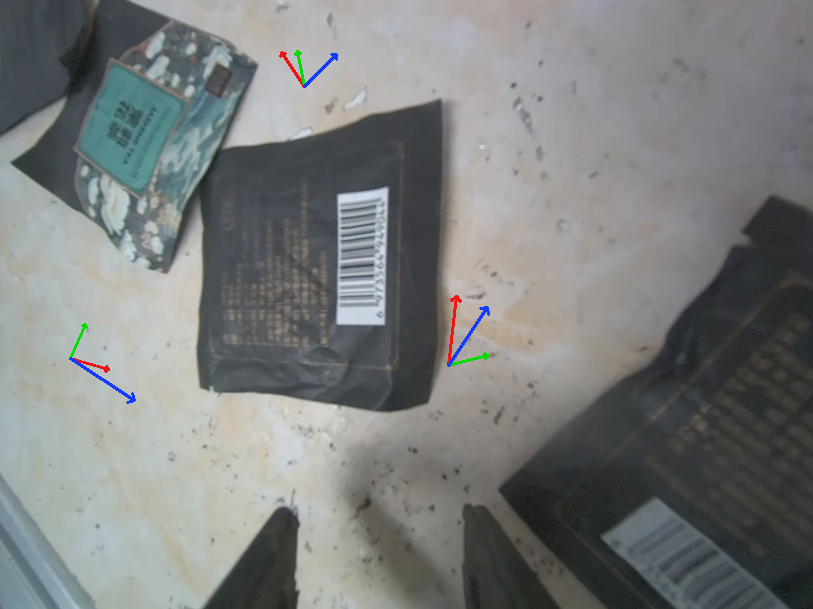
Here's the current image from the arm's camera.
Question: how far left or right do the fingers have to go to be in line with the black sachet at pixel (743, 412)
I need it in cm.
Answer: right 7.4 centimeters

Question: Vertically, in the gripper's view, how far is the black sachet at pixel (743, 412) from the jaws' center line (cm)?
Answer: up 3.6 centimeters

